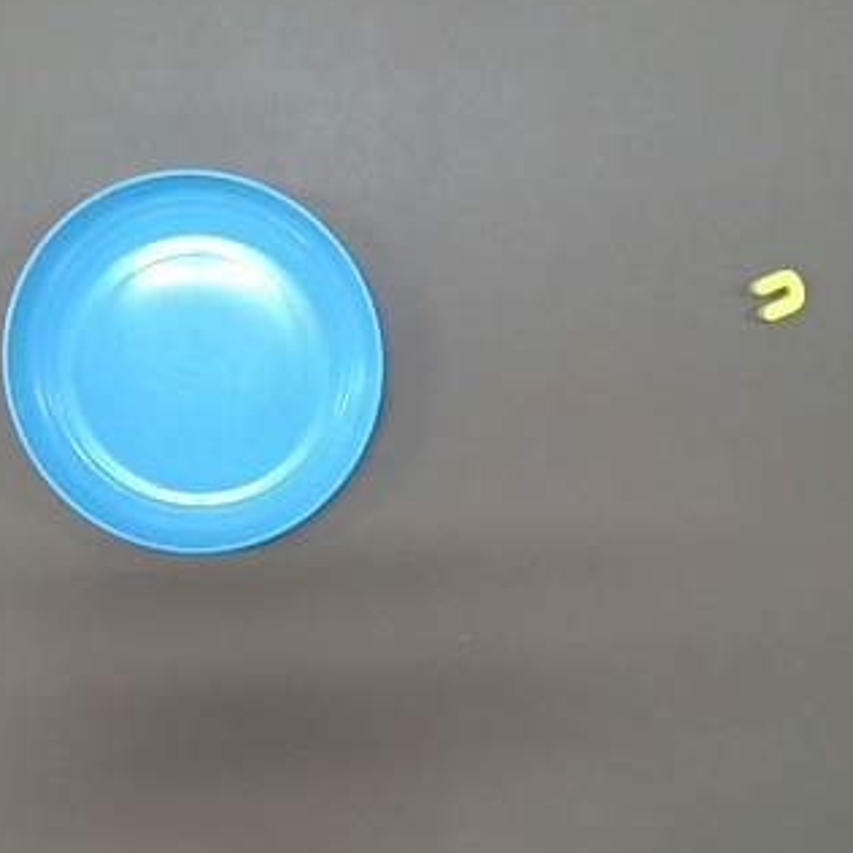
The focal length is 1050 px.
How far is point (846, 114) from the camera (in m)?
0.54
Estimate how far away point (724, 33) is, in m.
0.53
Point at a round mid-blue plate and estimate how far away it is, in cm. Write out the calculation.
Position in the image: (190, 341)
Opposite edges: (193, 171), (193, 552)
Size in the image = 552 − 171 = 381 px
Actual size ≈ 19.8 cm
Depth = focal length × actual size / size in the image = 1050 × 19.8 / 381 = 54.6 cm
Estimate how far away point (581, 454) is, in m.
0.58
